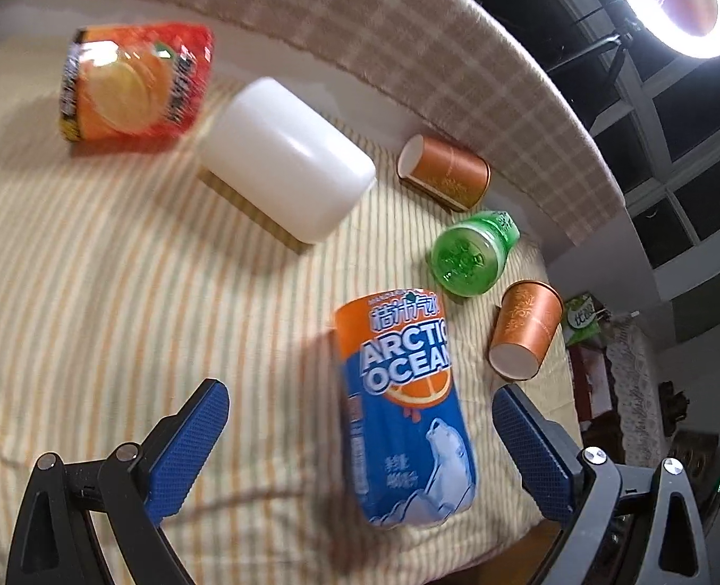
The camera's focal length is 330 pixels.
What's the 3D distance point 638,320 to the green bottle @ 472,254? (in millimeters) 1060 millimetres
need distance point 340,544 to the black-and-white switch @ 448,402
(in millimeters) no black-and-white switch in view
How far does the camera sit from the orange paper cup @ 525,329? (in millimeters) 272 millimetres
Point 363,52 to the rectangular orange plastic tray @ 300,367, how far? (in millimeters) not visible
